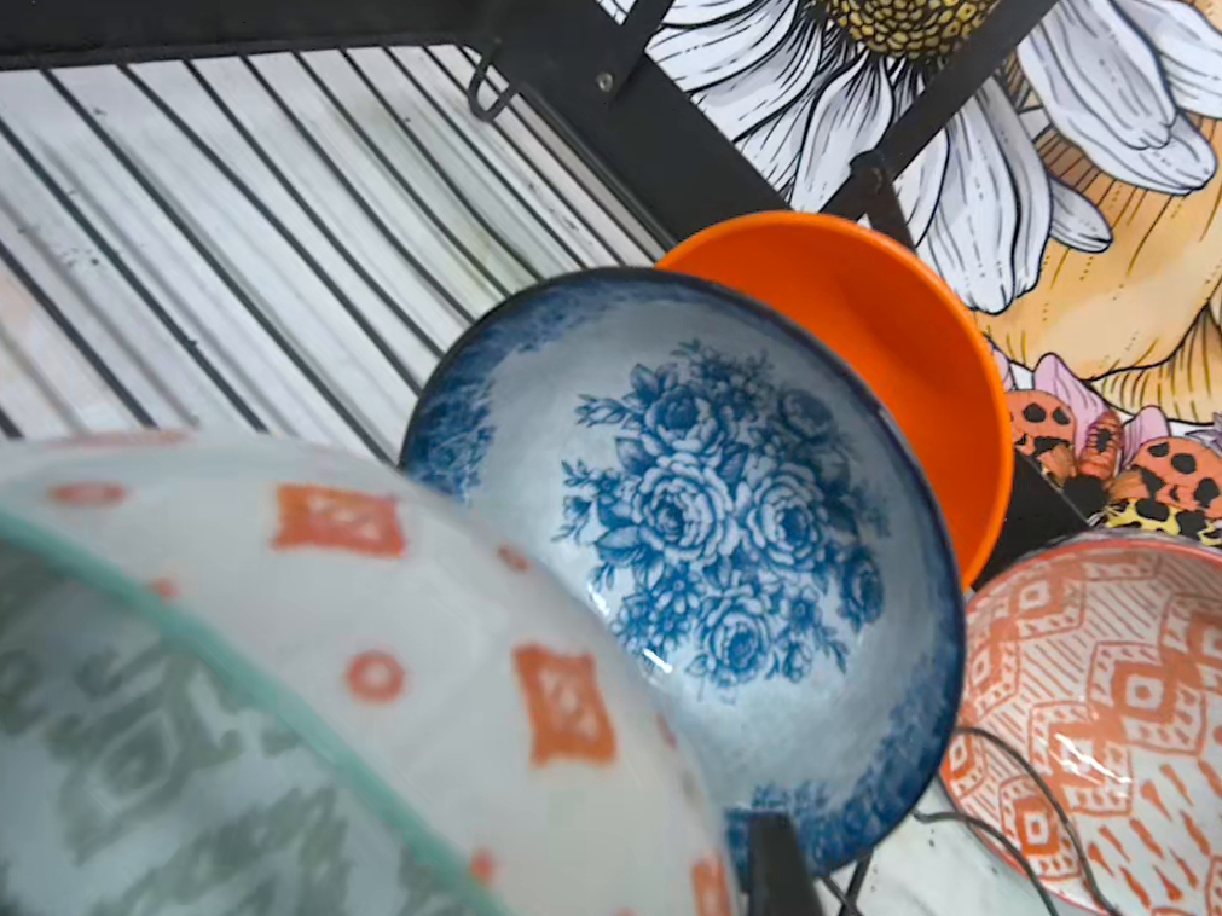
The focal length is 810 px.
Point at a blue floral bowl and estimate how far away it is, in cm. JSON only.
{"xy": [712, 557], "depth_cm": 16.2}
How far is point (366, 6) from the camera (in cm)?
26.5
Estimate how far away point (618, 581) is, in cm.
16.6
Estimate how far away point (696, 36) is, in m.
0.454
